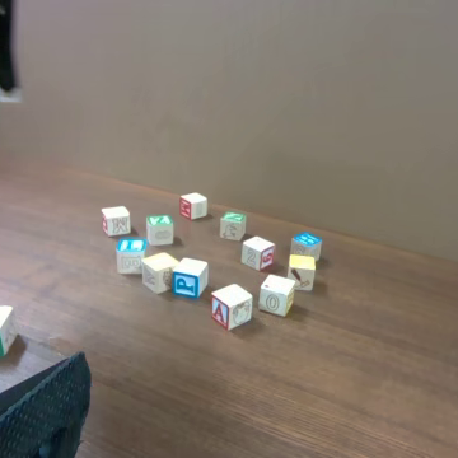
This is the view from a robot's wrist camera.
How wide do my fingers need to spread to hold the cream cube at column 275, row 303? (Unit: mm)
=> Roughly 35 millimeters.
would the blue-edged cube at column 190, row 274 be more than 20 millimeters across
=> Yep.
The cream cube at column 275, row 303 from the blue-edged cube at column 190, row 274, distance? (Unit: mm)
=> Roughly 95 millimeters.
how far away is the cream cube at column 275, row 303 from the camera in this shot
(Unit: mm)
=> Roughly 428 millimeters.
